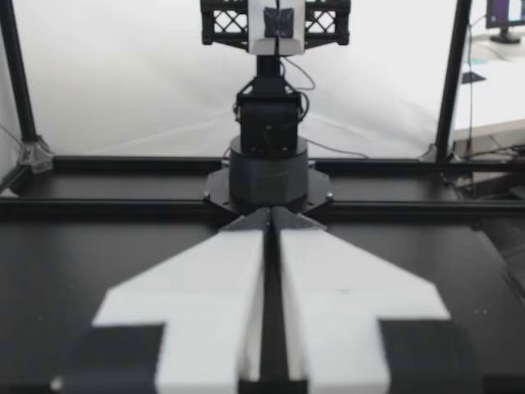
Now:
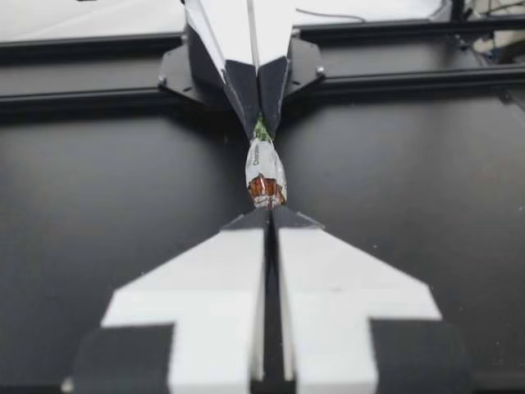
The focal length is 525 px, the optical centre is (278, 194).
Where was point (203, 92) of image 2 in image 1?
[237, 205]
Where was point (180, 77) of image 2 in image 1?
[221, 193]
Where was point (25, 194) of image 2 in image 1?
[99, 276]
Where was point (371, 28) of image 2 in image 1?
[373, 163]
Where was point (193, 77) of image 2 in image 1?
[231, 194]
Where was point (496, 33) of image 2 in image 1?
[473, 173]
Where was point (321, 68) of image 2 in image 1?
[330, 193]
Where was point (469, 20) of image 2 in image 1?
[451, 162]
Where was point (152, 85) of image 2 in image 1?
[198, 198]
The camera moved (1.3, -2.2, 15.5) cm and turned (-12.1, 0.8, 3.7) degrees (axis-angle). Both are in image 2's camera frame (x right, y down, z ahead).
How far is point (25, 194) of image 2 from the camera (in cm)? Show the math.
Match in image 1: (99, 276)
Lens distortion: small
Without the rotation = (99, 276) rotated by (12.1, -0.8, -3.7) degrees = (95, 176)
Parallax in x = 95 - 25 = 70 px
Pixels from centre = 95 - 278 = -183 px
Depth = (focal length × move right - pixels from centre × move ahead) / parallax = (525 × 1.3 - (-183) × 15.5) / 70 = (682.5 - (-2836.5)) / 70 = 3519 / 70 = 50.3 cm
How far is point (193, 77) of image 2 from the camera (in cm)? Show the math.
Match in image 1: (231, 194)
Lens distortion: small
Without the rotation = (231, 194) rotated by (12.1, -0.8, -3.7) degrees = (219, 85)
Parallax in x = 219 - 193 = 26 px
Pixels from centre = 219 - 278 = -59 px
Depth = (focal length × move right - pixels from centre × move ahead) / parallax = (525 × 1.3 - (-59) × 15.5) / 26 = (682.5 - (-914.5)) / 26 = 1597 / 26 = 61.4 cm
